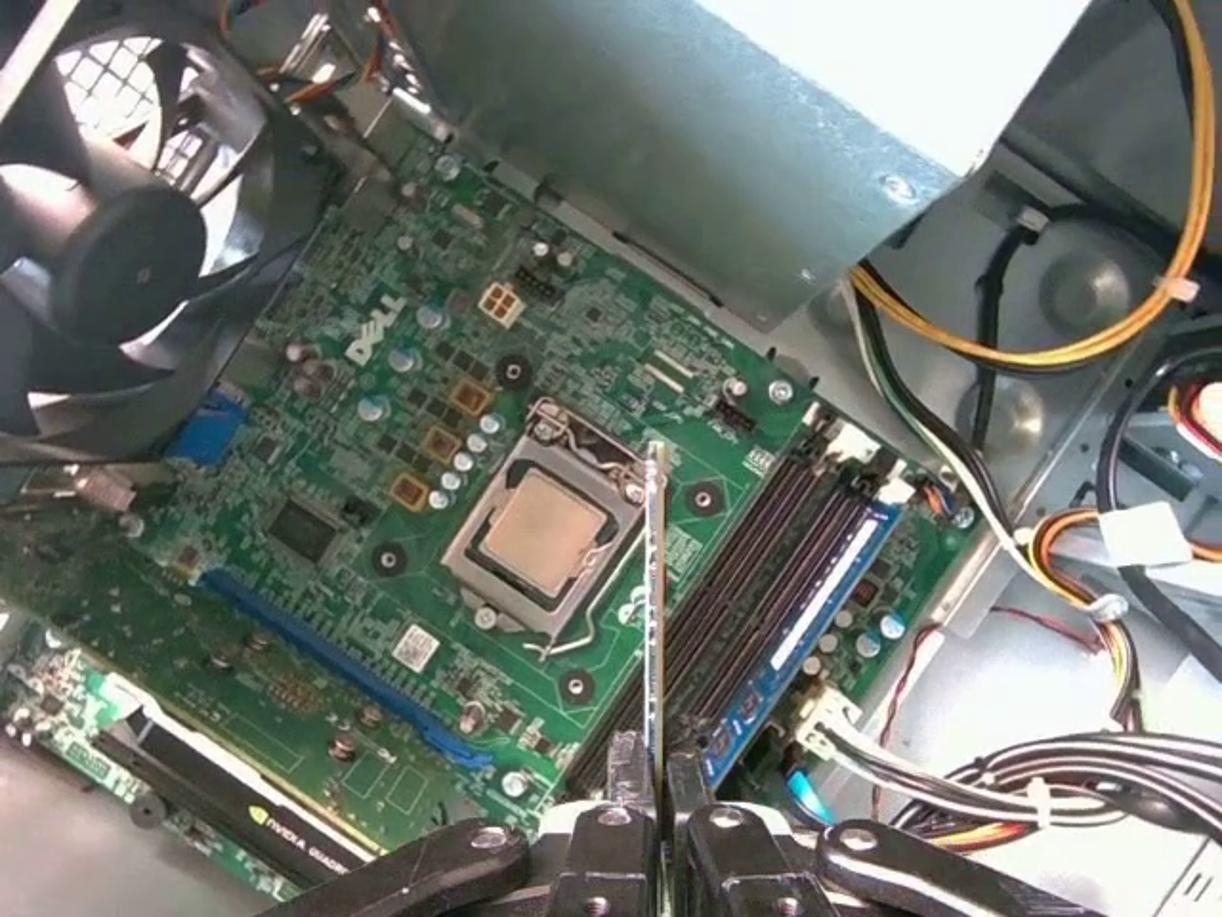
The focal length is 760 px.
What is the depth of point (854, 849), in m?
0.093
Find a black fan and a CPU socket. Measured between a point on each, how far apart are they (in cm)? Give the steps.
Black fan: at (115, 230), depth ~ 14.1 cm
CPU socket: at (539, 533), depth ~ 24.7 cm
Offset in the image plane ~ 9.7 cm
Depth offset = 24.7 - 14.1 = 10.6 cm
Total distance = sqrt(offset in the image plane**2 + depth offset**2) = sqrt(9.7**2 + 10.6**2) = 14.4 cm
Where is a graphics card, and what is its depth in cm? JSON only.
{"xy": [251, 791], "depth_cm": 18.3}
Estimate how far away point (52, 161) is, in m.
0.132
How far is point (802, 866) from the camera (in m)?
0.094
